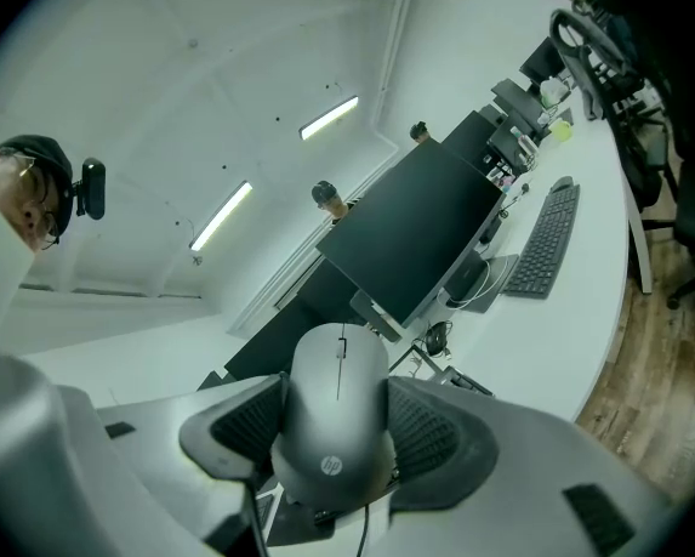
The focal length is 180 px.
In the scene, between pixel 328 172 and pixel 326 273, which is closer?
pixel 326 273

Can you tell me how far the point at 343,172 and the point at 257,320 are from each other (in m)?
3.53

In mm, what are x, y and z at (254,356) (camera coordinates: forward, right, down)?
(809, -466, 390)

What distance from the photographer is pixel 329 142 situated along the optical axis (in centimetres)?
325.4

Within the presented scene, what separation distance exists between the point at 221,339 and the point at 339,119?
4676 mm

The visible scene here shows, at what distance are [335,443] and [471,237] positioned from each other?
55.5 cm

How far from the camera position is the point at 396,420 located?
3.50 inches

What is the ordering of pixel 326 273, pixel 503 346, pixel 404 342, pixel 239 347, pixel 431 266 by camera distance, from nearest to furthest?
1. pixel 503 346
2. pixel 431 266
3. pixel 404 342
4. pixel 326 273
5. pixel 239 347

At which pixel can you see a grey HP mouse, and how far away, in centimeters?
(336, 410), 8.8 centimeters

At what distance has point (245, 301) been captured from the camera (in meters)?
3.24

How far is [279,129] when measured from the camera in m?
2.33

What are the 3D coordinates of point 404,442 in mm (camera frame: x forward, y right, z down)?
(77, 32, 89)

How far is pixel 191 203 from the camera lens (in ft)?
6.64

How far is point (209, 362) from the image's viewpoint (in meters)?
2.11

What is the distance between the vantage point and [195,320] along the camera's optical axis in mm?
2592

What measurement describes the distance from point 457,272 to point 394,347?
36.0 centimetres

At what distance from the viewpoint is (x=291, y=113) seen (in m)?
2.26

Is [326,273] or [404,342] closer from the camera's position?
[404,342]
